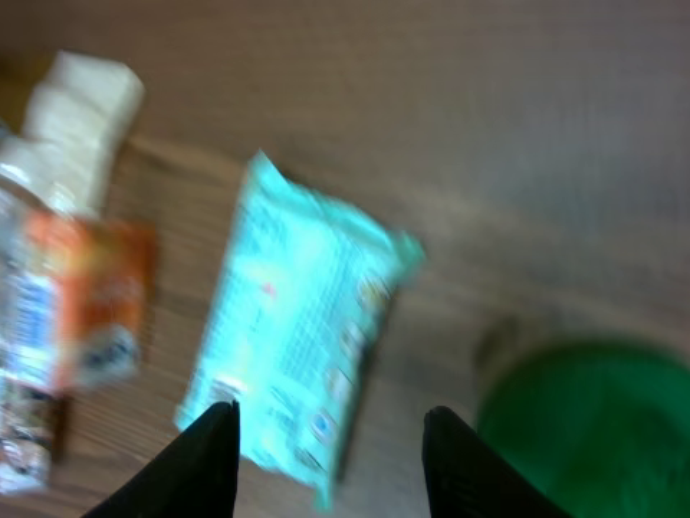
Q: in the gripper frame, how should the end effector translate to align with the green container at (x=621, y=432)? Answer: right 4.2 inches, down 2.4 inches
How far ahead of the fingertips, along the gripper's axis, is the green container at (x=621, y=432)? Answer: approximately 2.3 inches
